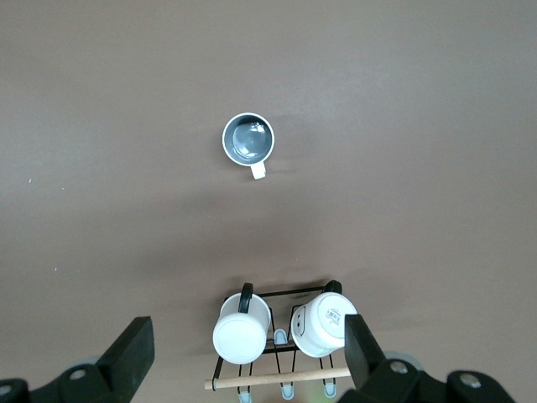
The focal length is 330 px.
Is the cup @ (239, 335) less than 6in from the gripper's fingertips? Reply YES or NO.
NO
